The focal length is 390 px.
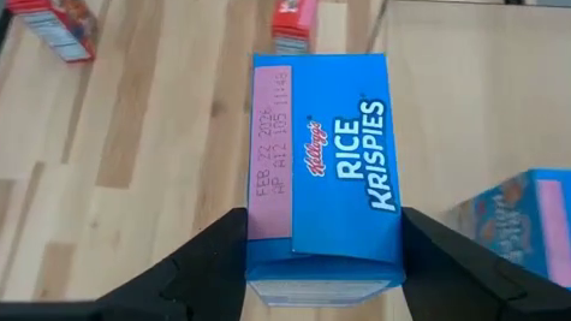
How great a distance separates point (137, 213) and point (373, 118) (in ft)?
1.405

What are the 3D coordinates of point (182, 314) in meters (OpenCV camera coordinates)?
(-0.016, 0.024, 0.059)

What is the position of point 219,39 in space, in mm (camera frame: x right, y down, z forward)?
(-95, -174, 556)

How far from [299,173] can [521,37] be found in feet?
1.211

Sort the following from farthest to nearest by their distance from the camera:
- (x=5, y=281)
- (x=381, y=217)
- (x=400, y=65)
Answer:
(x=5, y=281)
(x=400, y=65)
(x=381, y=217)

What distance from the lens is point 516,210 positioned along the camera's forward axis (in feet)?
0.737

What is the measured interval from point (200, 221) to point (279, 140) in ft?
1.267

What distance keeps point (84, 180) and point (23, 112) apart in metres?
0.142

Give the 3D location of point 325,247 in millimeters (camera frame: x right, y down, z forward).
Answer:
(10, 21, 95)

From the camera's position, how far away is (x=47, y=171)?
1.638ft

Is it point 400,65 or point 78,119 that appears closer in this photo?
point 400,65

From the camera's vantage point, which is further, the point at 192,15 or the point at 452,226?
the point at 192,15

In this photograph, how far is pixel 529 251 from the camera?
0.685ft

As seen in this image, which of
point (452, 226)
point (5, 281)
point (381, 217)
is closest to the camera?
point (381, 217)

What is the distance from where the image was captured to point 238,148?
0.503m

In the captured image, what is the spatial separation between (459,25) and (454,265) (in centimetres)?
36.9

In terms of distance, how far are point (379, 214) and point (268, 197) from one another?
0.095ft

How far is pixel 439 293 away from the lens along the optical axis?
79 millimetres

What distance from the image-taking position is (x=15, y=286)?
45.4 cm

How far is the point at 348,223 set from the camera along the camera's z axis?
98 millimetres

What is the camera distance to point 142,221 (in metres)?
0.475

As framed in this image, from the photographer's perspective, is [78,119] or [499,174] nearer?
[499,174]

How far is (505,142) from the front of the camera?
13.37 inches
